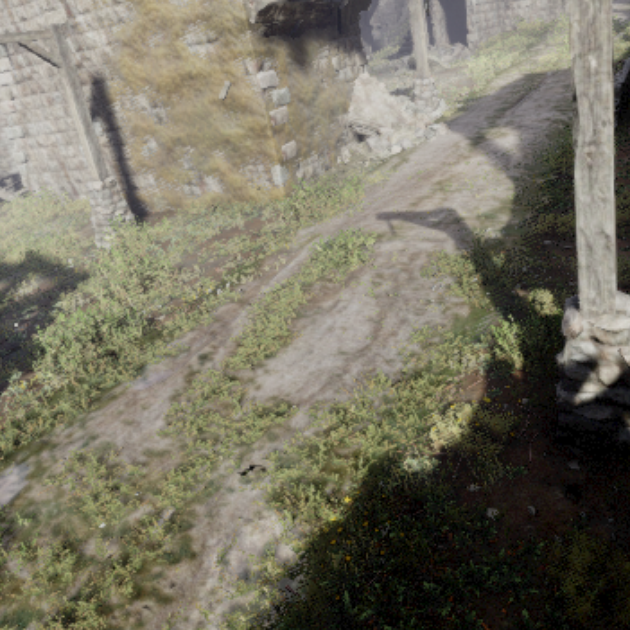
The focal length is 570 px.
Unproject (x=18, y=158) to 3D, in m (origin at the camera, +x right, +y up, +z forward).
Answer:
(-9.94, 5.38, 19.58)

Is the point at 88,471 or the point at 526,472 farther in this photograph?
the point at 88,471

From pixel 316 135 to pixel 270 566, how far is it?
1209 cm

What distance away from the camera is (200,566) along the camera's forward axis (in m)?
4.99

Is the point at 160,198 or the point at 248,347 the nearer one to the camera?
the point at 248,347

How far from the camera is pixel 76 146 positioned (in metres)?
18.2

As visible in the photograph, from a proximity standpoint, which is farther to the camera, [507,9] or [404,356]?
[507,9]

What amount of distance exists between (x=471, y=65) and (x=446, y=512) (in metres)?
23.2

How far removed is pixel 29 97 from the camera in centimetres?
1813

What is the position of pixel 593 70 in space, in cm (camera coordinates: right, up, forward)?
(204, 179, 390)

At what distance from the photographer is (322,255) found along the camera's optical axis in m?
9.71

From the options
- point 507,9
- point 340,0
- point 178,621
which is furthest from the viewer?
point 507,9

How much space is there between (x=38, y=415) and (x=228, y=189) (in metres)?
8.05

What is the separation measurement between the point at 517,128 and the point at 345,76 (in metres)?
5.16

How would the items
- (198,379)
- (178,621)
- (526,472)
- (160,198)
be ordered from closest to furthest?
(178,621) < (526,472) < (198,379) < (160,198)

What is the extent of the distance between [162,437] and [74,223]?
12558 mm

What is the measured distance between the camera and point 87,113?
44.2 ft

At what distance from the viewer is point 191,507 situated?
561 cm

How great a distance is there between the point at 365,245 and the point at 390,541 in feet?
18.9

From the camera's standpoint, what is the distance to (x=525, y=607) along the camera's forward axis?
4.19 metres

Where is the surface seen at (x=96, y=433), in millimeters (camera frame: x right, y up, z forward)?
(-2497, -1311, 7017)

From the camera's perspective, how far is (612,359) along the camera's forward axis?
480 cm

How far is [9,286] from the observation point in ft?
46.4
